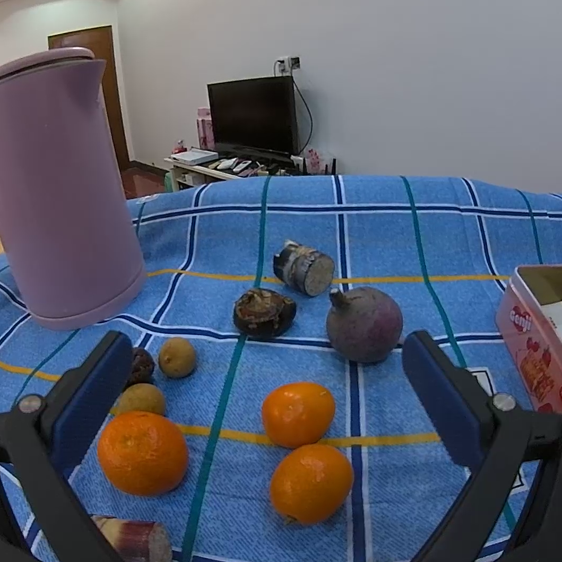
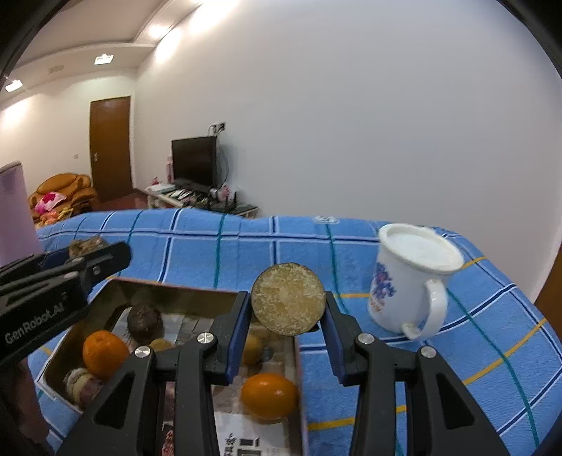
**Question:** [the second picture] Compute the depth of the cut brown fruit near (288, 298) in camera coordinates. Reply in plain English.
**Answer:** About 0.102 m from the camera.

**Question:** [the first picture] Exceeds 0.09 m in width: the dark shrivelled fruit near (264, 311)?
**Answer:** No

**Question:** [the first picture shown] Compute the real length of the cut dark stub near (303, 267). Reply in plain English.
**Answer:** It comes to about 0.055 m.

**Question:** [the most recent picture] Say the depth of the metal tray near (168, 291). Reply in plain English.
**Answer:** Depth: 0.189 m.

